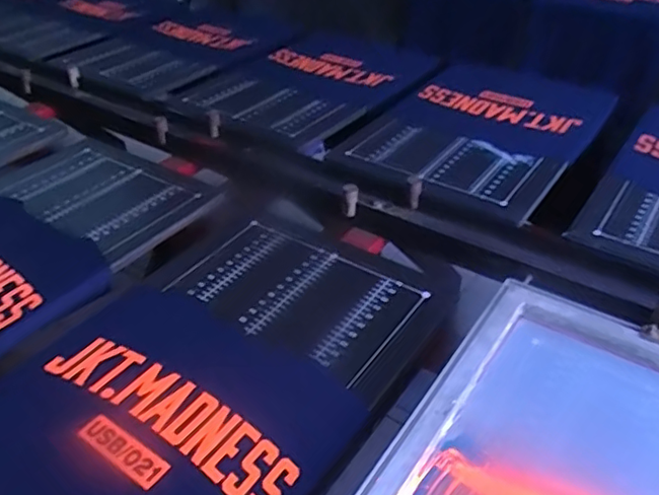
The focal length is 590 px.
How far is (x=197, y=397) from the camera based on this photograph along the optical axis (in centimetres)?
69.6

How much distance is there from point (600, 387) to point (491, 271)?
21.4 centimetres

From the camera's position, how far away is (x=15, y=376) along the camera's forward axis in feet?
2.361

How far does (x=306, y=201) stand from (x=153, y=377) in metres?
0.465

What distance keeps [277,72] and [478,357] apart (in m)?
0.952

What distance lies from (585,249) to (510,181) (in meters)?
0.214

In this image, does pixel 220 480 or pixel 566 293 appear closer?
pixel 220 480

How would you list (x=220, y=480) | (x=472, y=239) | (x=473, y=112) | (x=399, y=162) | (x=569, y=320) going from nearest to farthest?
(x=220, y=480), (x=569, y=320), (x=472, y=239), (x=399, y=162), (x=473, y=112)

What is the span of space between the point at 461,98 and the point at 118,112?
0.762m

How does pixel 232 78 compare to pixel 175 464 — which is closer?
pixel 175 464

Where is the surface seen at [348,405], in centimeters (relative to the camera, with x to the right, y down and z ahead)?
(2.2, 18.1, 68.1)

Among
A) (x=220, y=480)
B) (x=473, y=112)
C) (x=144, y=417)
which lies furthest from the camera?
(x=473, y=112)

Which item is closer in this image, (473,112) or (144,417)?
(144,417)

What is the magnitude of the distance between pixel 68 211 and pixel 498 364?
720mm

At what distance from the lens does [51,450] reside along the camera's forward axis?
0.657 meters

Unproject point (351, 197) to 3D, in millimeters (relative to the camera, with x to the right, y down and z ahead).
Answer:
(34, -79, 937)

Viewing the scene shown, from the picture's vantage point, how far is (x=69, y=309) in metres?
0.832

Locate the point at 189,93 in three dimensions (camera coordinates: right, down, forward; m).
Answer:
(-0.321, -0.351, 1.358)

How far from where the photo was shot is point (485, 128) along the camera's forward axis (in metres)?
1.196

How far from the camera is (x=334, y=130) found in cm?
122.6

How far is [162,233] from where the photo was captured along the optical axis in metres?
0.964

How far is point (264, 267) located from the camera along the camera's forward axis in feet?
2.912

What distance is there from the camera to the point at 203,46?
1607 millimetres
